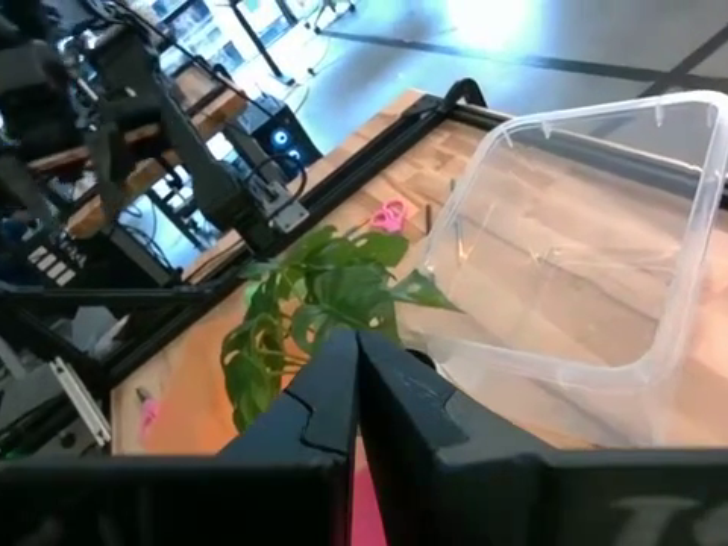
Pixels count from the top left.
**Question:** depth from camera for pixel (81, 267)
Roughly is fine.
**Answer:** ~70 in

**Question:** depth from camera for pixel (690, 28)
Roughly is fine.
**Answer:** ~84 in

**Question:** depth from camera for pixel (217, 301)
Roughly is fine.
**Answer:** ~32 in

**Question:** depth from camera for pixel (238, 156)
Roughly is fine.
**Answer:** ~73 in

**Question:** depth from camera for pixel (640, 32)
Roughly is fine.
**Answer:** ~90 in

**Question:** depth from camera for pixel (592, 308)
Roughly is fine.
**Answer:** ~19 in

